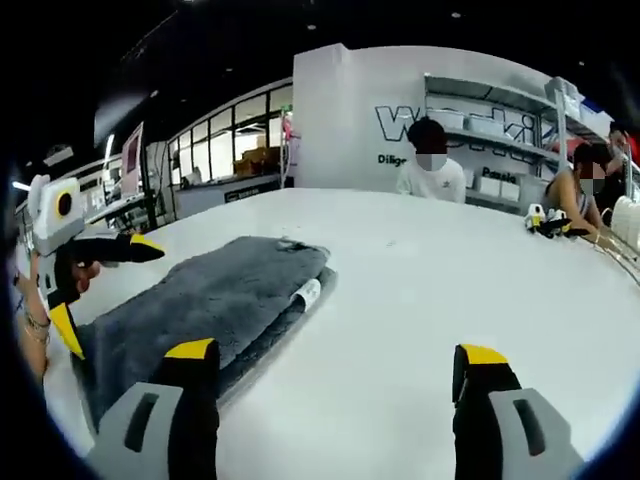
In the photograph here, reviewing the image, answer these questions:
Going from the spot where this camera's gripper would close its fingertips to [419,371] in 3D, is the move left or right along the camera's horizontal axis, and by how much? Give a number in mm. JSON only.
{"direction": "right", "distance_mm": 57}

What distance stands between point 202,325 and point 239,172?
307.9 centimetres

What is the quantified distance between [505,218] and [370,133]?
2.175m

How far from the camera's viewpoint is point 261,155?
2836 millimetres

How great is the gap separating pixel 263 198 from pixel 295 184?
6.741ft

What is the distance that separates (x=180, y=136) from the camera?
14.446 feet

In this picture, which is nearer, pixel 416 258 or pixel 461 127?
pixel 416 258

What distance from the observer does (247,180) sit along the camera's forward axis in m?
2.272

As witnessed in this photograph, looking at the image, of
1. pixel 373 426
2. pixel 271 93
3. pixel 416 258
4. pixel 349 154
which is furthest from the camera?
pixel 271 93

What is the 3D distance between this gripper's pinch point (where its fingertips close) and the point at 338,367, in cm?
4.0

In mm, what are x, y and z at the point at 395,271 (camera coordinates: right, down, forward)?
(88, 30, 278)

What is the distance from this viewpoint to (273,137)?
11.239 ft

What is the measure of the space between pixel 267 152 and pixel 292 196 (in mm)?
2487

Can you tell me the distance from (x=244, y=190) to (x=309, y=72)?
72.28 inches

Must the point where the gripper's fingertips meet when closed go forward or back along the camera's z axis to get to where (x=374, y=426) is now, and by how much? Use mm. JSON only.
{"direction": "back", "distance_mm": 31}

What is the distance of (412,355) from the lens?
150mm

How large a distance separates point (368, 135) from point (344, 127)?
1.026 feet

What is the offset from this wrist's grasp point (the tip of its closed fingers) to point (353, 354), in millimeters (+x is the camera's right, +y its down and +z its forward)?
(7, 30, 30)

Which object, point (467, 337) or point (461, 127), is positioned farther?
point (461, 127)

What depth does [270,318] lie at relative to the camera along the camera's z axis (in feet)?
0.585

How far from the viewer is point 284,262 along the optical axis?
0.827 feet

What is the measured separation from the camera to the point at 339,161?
250.0cm

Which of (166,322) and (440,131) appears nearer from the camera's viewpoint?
(166,322)

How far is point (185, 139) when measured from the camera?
14.320 feet

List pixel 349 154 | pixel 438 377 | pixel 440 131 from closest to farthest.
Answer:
pixel 438 377 → pixel 440 131 → pixel 349 154

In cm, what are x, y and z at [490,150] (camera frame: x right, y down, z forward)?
(183.1, -113.9, 171.4)

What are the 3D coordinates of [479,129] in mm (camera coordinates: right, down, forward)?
(1506, -1219, 1490)
